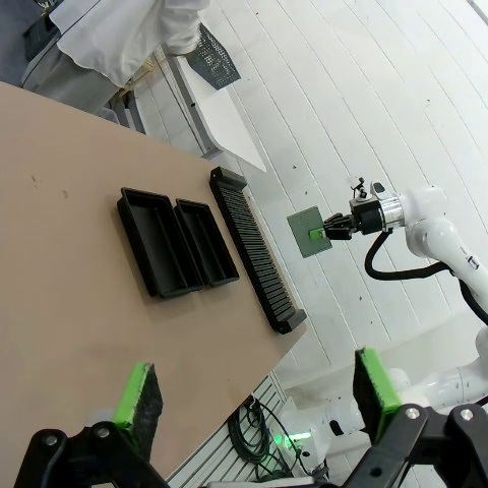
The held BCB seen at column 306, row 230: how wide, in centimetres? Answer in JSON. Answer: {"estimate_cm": 7.2}
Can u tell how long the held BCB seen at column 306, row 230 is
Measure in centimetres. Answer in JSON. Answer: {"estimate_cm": 11.0}
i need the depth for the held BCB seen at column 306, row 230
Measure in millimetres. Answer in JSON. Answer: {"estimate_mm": 877}
